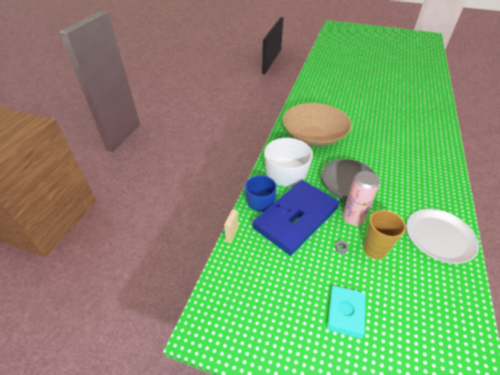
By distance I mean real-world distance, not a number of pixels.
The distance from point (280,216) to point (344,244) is 15.4 cm.
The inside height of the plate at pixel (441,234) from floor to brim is 0.8 cm.
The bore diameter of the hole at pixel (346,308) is 3.1 cm.
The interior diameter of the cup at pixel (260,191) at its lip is 7.0 cm.
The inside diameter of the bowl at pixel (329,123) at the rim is 19.5 cm.
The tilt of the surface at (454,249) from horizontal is 0 deg.
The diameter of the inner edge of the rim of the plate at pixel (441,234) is 14.8 cm.
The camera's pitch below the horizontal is 46 deg.
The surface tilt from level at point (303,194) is 0 deg.
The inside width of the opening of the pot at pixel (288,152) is 12.1 cm.
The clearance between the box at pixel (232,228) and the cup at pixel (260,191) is 6.3 cm.
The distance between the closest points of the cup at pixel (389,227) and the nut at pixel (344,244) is 3.4 cm.
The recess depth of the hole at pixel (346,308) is 1.1 cm.
